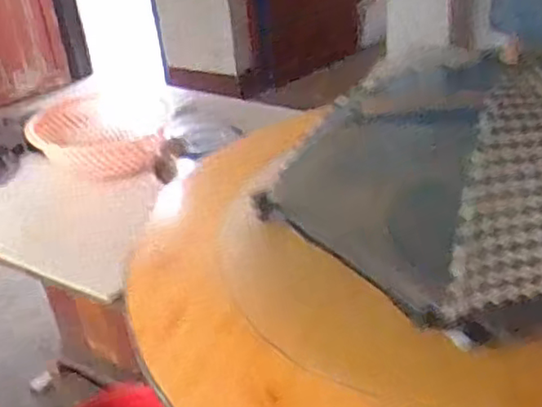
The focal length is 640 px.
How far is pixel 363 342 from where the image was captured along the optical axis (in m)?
0.780

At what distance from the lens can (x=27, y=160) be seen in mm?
1527

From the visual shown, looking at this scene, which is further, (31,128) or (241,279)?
(31,128)

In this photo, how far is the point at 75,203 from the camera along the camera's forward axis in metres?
1.478

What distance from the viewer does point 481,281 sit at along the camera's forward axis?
2.518ft

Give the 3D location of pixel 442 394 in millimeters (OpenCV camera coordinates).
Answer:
(194, 216, 723)

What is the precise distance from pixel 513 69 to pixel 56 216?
1.044 m

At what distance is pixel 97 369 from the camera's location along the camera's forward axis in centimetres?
171.6

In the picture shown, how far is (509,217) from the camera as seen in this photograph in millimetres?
758

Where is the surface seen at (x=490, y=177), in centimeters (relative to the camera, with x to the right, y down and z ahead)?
(26.7, -3.1, 77.4)

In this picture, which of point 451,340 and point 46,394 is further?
point 46,394

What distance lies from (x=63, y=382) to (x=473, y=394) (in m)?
1.423

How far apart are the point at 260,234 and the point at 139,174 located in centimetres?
59.8

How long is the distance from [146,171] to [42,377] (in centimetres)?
79.0

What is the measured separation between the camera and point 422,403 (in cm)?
71.0

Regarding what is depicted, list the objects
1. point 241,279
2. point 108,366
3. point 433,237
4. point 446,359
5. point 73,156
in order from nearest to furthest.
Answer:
1. point 446,359
2. point 241,279
3. point 433,237
4. point 73,156
5. point 108,366

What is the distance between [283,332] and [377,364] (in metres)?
0.127

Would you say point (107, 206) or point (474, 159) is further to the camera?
point (107, 206)

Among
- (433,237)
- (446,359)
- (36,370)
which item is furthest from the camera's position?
(36,370)

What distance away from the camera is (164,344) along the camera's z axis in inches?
31.81

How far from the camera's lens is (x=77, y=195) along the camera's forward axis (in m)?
1.475

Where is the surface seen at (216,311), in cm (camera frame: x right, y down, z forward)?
(-7.1, 14.2, 84.2)

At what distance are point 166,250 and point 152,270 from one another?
0.068m
